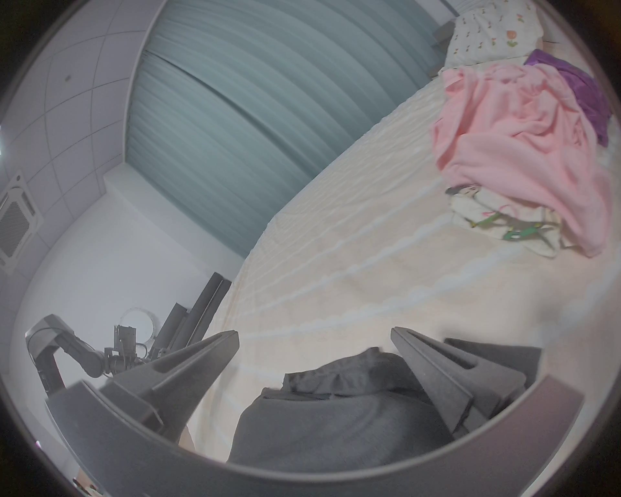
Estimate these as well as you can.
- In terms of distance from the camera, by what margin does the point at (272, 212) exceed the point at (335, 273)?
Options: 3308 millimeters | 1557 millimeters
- 1557 millimeters
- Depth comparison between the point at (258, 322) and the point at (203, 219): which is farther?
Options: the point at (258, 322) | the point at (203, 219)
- the point at (203, 219)
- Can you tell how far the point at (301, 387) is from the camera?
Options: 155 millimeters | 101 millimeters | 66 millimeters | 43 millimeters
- 155 millimeters
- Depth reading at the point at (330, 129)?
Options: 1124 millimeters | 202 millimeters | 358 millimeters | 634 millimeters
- 1124 millimeters
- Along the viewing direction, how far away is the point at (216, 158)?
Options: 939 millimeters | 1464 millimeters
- 1464 millimeters
